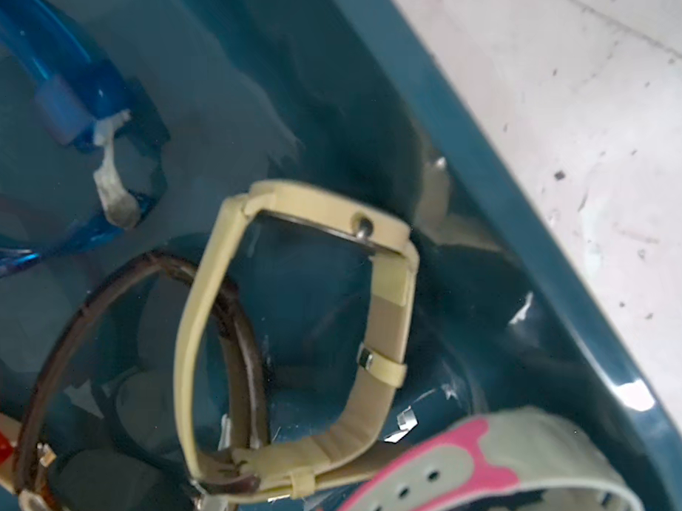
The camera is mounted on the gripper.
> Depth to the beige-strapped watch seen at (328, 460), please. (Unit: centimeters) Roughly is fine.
11 centimeters
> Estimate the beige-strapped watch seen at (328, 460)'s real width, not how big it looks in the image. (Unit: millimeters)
50 millimeters
